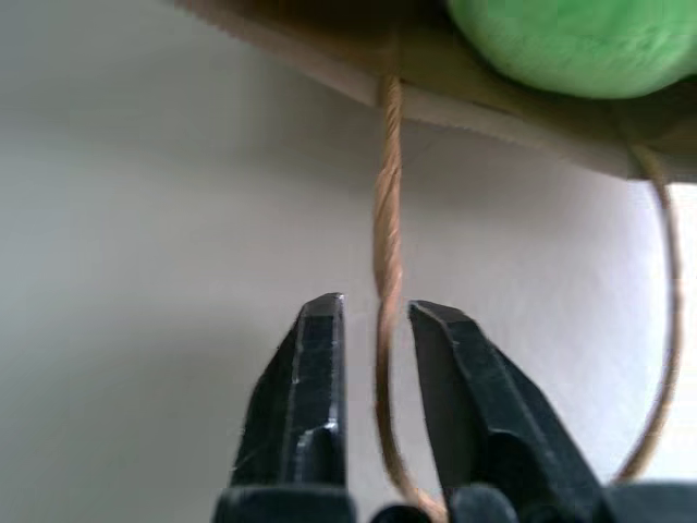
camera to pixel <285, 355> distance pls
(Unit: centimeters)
Estimated at 7.3 centimetres.
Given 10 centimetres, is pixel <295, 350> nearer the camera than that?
yes
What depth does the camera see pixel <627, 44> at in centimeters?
Somewhere near 10.5 centimetres.
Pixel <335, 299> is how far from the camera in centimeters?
It's 8.9 centimetres away.
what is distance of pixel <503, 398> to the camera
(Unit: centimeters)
Close to 6.5 centimetres.
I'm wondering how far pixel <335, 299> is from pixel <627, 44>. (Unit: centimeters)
That's roughly 9.6 centimetres.
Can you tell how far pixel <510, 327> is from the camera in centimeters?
14.6 centimetres from the camera.
